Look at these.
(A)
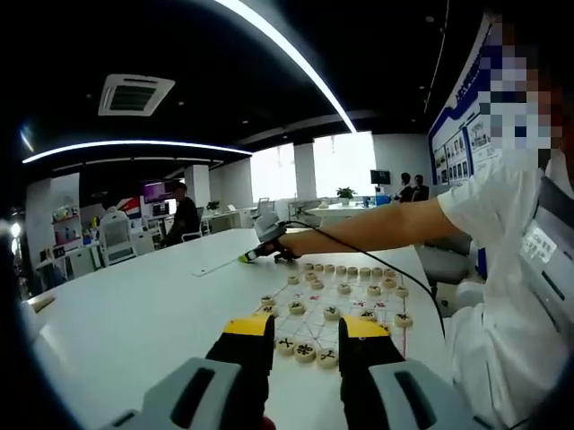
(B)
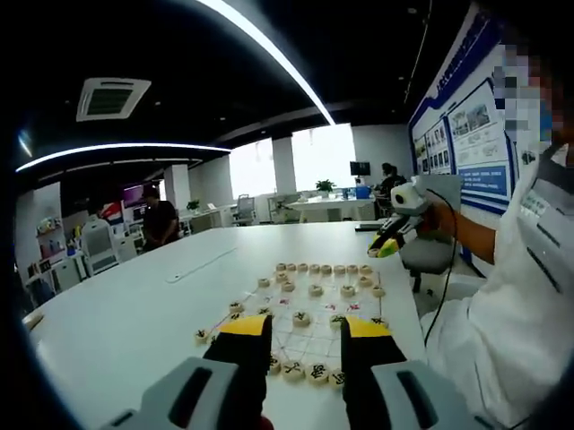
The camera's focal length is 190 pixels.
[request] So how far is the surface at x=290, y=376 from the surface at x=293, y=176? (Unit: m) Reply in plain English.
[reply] The distance from the surface at x=290, y=376 to the surface at x=293, y=176 is 5.07 meters.
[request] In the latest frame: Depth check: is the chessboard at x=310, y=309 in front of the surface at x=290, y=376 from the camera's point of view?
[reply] nope
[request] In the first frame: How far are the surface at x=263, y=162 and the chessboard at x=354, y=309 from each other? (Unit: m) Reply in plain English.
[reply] The estimated distance from the chessboard at x=354, y=309 to the surface at x=263, y=162 is 5.94 meters.
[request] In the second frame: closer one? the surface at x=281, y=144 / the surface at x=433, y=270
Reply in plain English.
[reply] Between the surface at x=281, y=144 and the surface at x=433, y=270, the lens is nearest to the surface at x=433, y=270.
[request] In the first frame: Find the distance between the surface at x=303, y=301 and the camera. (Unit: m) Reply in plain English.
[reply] The distance from the camera to the surface at x=303, y=301 is 0.34 meters.
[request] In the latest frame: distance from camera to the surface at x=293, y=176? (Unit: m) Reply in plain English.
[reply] By my estimate, the surface at x=293, y=176 is 4.96 meters from the camera.
